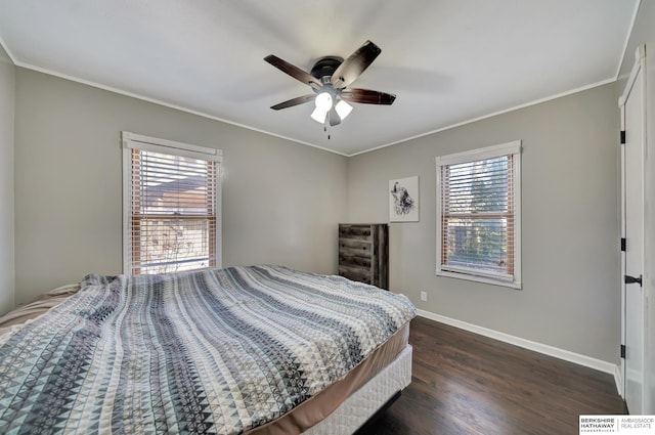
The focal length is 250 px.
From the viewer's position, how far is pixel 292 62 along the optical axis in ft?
6.21

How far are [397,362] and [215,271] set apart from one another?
75.3 inches

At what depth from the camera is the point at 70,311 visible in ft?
4.46

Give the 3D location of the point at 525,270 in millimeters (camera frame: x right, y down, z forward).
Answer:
(2076, 558, 2605)

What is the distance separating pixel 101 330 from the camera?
1.31 meters

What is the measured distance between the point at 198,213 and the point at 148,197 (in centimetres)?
48

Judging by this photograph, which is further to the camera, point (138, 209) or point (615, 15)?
point (138, 209)

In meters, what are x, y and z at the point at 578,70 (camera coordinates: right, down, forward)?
(2.02, -1.18, 2.00)

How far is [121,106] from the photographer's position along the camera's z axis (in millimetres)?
2348

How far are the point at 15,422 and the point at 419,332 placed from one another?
312 cm

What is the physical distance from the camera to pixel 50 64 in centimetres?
195

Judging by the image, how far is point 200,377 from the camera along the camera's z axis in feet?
3.10

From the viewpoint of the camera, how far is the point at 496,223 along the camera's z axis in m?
2.83

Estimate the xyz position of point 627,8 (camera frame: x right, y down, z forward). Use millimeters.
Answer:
(1700, -1181, 1406)

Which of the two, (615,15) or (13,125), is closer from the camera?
(615,15)

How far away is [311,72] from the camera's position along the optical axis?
6.32ft

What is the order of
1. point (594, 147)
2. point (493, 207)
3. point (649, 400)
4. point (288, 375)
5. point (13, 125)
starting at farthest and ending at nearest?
point (493, 207)
point (594, 147)
point (13, 125)
point (649, 400)
point (288, 375)

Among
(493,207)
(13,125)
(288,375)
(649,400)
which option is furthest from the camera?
(493,207)

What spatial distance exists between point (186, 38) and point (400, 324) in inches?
94.2

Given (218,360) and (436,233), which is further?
(436,233)

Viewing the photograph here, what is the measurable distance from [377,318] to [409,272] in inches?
87.9

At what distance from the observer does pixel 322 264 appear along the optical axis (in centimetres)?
405

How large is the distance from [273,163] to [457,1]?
2.59 metres
